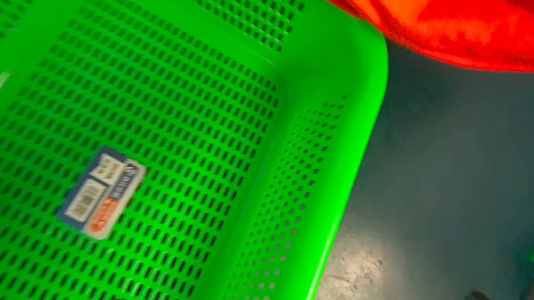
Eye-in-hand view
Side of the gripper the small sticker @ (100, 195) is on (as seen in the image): left
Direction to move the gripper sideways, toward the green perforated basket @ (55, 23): left.
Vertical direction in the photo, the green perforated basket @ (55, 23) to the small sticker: down.
